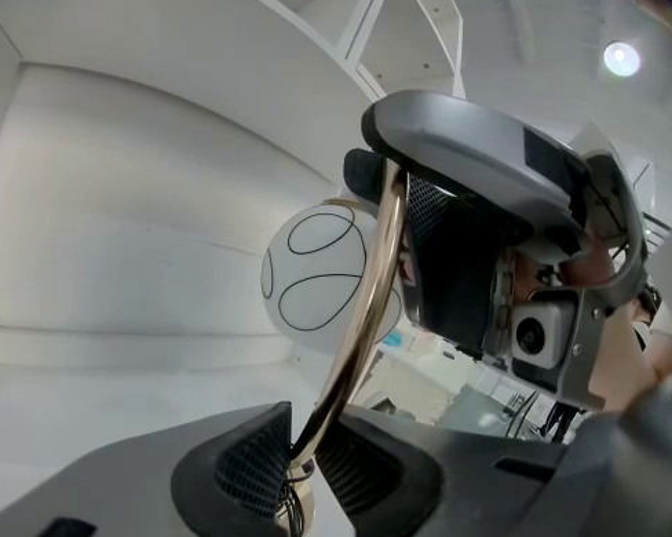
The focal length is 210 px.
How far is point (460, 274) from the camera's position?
0.110 meters

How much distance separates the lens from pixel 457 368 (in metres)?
0.952

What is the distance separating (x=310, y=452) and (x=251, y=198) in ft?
1.357

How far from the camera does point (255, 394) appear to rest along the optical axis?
36.4 cm

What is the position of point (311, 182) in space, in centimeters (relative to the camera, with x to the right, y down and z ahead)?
(-5.2, -20.4, 47.9)

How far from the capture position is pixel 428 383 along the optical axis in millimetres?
812

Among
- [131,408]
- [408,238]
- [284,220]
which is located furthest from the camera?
[284,220]

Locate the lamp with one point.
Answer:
[307,273]

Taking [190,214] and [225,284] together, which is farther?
[225,284]

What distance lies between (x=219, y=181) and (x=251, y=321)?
30.6cm

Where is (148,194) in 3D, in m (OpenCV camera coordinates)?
(-0.290, -0.131, 0.247)

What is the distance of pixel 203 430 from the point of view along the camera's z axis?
55mm

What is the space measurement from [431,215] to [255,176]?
37.4 centimetres

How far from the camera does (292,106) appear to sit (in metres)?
0.258

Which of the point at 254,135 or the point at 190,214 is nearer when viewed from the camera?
the point at 190,214

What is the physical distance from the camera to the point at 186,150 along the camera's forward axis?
276mm

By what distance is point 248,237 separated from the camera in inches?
15.69

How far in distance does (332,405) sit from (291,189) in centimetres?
44.5
